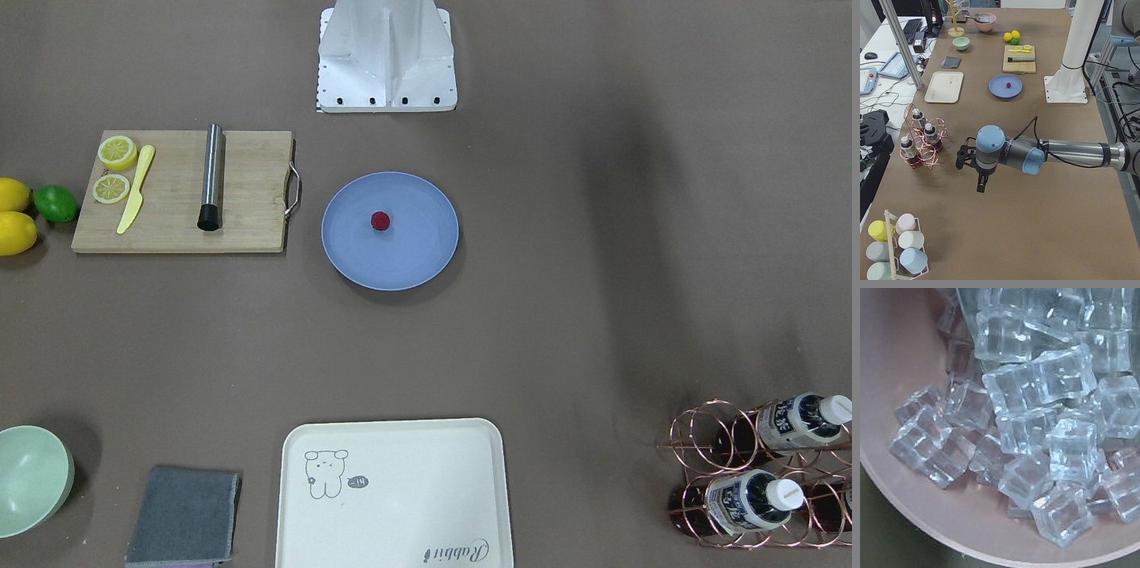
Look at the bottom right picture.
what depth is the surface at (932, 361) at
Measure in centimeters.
32.5 cm
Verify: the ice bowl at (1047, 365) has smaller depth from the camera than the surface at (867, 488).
yes
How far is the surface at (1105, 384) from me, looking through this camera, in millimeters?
255 mm
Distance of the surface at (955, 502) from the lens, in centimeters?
29.2 cm
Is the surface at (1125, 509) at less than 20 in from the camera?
yes
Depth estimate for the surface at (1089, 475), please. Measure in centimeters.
25.8 cm
